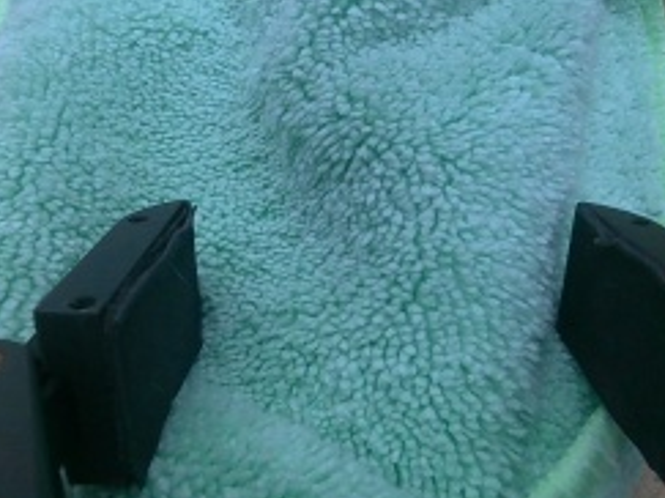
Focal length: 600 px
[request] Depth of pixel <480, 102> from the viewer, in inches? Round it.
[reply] 4 inches
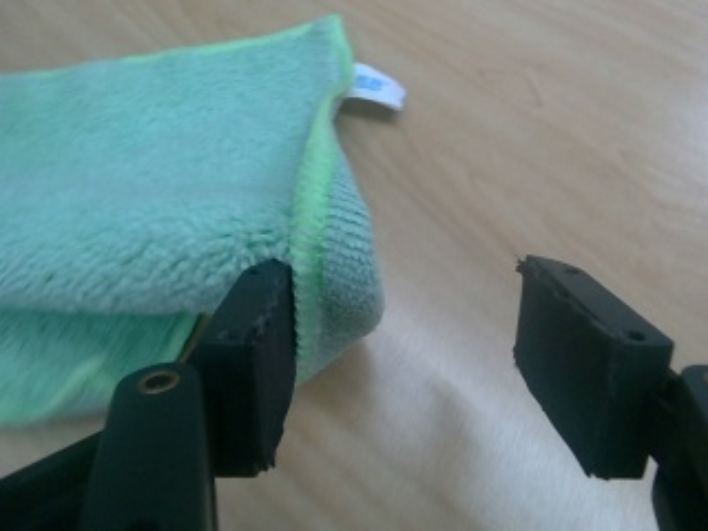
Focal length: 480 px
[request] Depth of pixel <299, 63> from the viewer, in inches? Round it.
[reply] 8 inches
